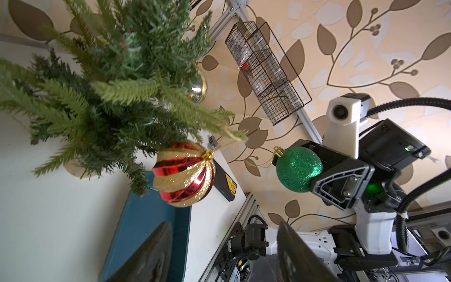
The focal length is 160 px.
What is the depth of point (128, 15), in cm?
15.5
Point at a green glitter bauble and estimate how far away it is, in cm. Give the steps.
Position in the image: (299, 165)
Edge pixels: (286, 187), (309, 149)
Size in pixels = √((309 − 286)² + (187 − 149)²) = 44 px
Actual size ≈ 5.6 cm
Depth = focal length × actual size ÷ size in pixels = 160 × 5.6 ÷ 44 = 20.4 cm
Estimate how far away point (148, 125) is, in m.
0.216
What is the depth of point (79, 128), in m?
0.185
